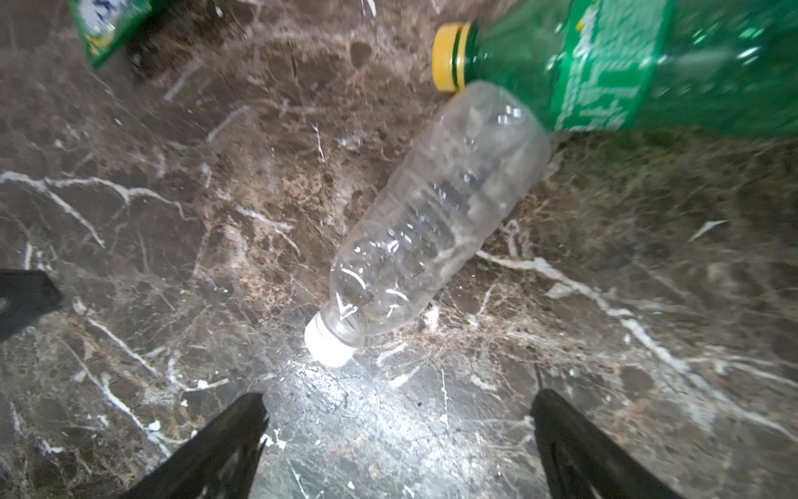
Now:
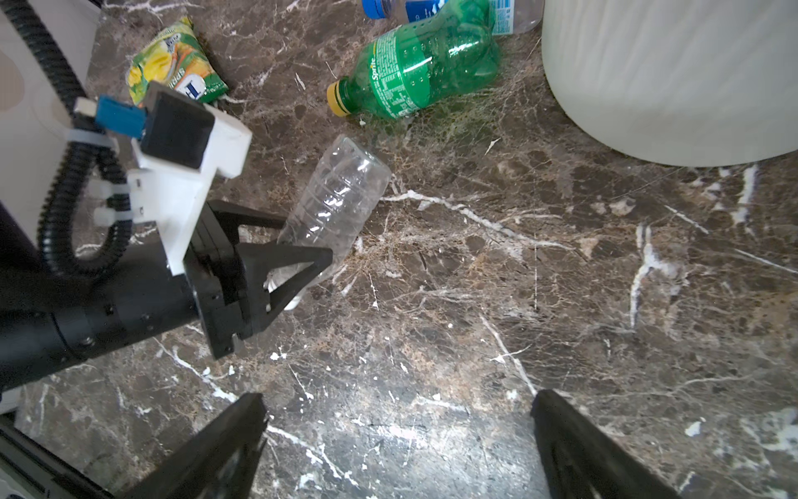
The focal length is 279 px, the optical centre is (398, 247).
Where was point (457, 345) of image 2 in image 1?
out of view
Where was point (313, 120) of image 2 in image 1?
[382, 79]
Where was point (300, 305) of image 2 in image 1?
[317, 380]
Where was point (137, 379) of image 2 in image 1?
[43, 401]
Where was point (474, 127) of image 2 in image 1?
[683, 185]
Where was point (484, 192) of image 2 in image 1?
[672, 303]
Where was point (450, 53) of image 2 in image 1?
out of view
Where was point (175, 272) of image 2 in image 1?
out of view
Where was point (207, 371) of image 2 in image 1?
[156, 426]
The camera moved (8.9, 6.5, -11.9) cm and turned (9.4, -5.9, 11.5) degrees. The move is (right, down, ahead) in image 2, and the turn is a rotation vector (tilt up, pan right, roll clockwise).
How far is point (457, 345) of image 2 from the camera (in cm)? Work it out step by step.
Match in image 1: out of view, so can't triangulate
Depth ~ 24.1 cm
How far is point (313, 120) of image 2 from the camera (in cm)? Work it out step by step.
Match in image 1: (382, 79)
Lens distortion: small, but non-square pixels can throw off triangulation
Depth ~ 31.9 cm
